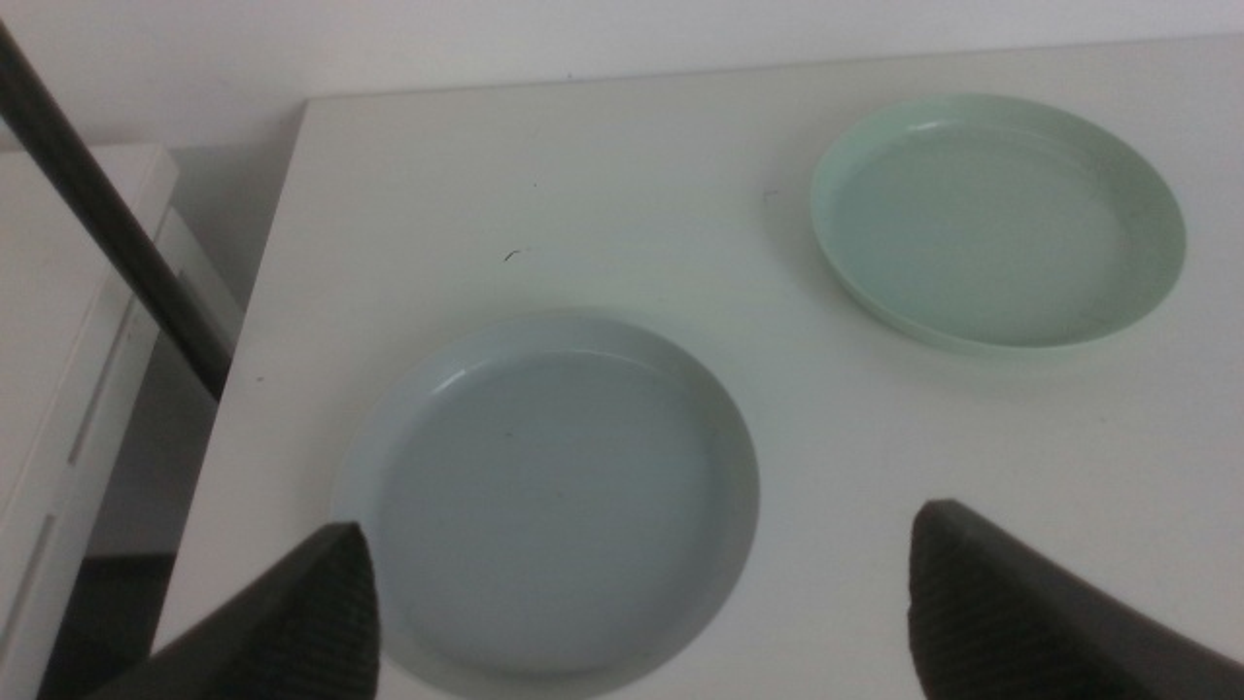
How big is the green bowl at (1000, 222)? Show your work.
Real span ≈ 19.1 cm
Edges: (815, 224), (1182, 224)
Span in pixels = 1182 - 815 = 367 px
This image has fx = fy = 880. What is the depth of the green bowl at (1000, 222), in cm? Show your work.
Depth = focal length × real span / span in pixels = 880 × 19.1 / 367 = 45.8 cm
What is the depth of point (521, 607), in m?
0.367
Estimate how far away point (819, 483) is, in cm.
39.9
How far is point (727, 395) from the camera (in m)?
0.409
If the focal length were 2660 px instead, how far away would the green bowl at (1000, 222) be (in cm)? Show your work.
Depth = focal length × real span / span in pixels = 2660 × 19.1 / 367 = 138.4 cm
